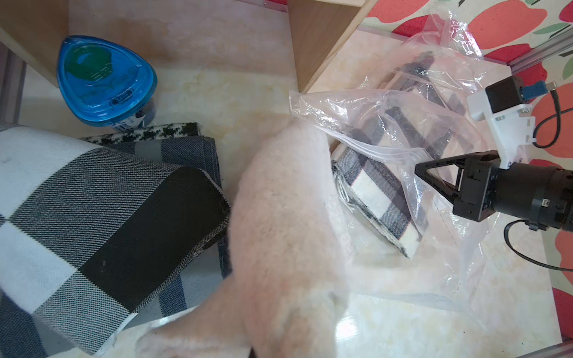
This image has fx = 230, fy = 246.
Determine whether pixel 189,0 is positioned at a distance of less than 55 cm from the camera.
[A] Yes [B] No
A
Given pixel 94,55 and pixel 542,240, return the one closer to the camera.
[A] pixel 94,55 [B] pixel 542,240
A
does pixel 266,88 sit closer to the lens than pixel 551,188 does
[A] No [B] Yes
A
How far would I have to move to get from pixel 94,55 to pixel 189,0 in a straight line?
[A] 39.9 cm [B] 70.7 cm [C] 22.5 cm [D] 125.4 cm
C
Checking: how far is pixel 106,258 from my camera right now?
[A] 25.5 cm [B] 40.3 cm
A
